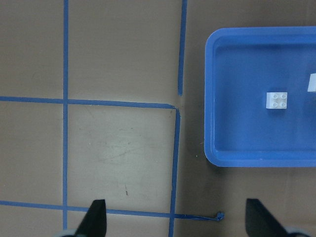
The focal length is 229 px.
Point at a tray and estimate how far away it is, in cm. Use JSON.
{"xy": [256, 138], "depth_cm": 47.5}
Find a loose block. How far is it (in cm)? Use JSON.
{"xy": [276, 100], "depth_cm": 44.5}
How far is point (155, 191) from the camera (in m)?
0.501
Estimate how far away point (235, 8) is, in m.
0.451
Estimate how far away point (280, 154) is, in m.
0.468
